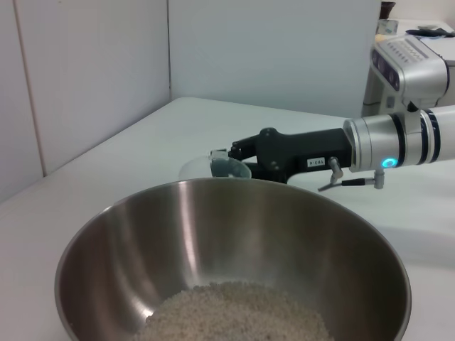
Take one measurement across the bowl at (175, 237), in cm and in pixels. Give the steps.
Physical size ≈ 22.1 cm
Opposite edges: (60, 259), (399, 259)
Size in pixels = 399 - 60 = 339 px
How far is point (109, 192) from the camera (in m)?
0.54
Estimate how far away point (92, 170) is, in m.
0.58
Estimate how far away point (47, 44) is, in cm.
53.2
